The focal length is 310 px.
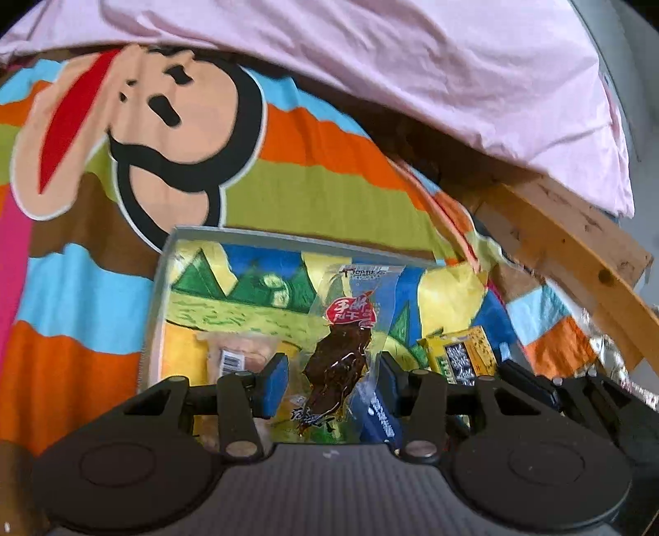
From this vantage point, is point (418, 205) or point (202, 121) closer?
point (202, 121)

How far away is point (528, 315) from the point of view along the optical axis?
347 mm

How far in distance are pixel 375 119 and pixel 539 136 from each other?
0.313 metres

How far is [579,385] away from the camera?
134 millimetres

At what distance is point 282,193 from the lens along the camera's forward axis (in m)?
0.298

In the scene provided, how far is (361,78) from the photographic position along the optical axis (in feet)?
1.175

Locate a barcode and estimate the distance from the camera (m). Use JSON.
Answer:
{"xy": [237, 358], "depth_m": 0.174}

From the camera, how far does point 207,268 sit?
0.805 ft

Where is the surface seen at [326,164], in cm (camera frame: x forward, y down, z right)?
(32.5, -13.7, -0.5)

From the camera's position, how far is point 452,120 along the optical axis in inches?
16.08

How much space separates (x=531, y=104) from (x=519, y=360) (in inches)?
17.86

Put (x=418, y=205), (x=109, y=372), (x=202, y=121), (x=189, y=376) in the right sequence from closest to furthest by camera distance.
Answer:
(x=109, y=372)
(x=189, y=376)
(x=202, y=121)
(x=418, y=205)

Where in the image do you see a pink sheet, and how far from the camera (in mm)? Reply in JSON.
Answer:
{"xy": [412, 62], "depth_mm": 351}

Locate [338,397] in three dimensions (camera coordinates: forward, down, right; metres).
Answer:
(0.135, 0.052, 0.003)

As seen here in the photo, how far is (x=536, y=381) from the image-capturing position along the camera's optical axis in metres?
0.155

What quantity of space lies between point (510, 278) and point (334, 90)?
37.6 centimetres

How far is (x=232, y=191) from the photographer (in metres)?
0.274

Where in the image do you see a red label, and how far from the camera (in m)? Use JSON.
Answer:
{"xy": [351, 311], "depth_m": 0.167}

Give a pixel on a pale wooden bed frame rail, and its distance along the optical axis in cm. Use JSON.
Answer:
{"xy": [577, 264], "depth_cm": 37.2}

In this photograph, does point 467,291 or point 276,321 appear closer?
point 276,321

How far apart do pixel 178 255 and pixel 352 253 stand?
0.166m
